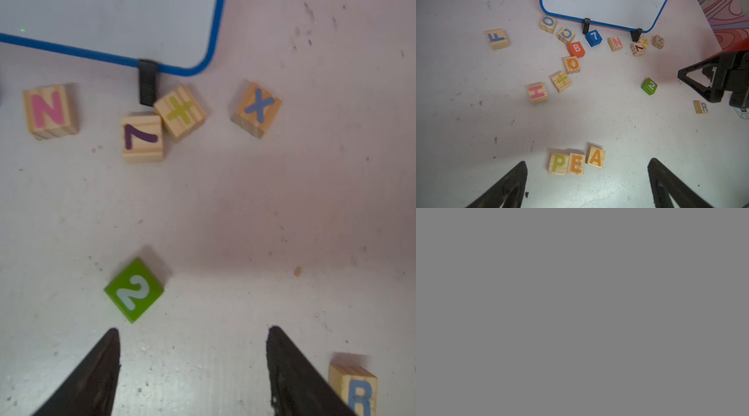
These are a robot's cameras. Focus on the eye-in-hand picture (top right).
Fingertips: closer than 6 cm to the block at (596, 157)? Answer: no
